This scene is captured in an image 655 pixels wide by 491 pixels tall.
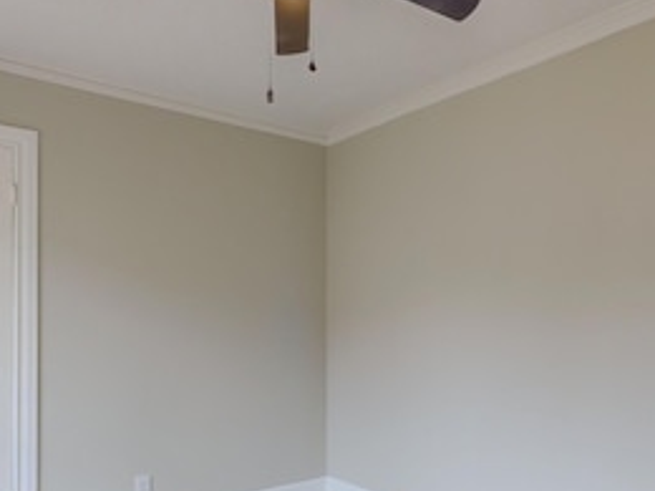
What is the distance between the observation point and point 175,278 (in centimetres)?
374

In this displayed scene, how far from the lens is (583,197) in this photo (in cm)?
274

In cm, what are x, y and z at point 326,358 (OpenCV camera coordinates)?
(2, 75, 426)

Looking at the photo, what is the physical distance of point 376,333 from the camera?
390 centimetres

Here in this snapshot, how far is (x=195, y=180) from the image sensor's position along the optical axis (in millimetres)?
3873

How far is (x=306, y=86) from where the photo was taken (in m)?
3.57

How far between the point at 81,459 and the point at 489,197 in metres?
2.42

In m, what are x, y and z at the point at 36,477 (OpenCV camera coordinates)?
(-1.36, 1.12, 3.28)

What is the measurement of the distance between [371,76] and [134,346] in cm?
186

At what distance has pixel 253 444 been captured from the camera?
3.91 m

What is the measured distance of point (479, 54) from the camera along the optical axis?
3110 mm

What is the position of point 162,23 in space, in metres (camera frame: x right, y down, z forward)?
(-0.64, -0.88, 2.91)

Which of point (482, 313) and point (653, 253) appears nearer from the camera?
point (653, 253)

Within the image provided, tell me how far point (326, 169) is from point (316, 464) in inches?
75.3

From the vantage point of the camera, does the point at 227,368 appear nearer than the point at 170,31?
No

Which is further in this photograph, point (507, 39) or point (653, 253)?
point (507, 39)

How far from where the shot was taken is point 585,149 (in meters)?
2.74

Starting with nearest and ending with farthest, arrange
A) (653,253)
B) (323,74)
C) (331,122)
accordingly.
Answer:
(653,253) → (323,74) → (331,122)

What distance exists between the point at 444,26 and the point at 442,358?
5.34 feet

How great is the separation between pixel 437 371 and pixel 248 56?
1804mm

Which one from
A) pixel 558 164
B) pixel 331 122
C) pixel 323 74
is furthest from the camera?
pixel 331 122

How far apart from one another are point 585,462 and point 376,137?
88.1 inches

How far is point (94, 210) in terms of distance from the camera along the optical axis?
11.6 feet
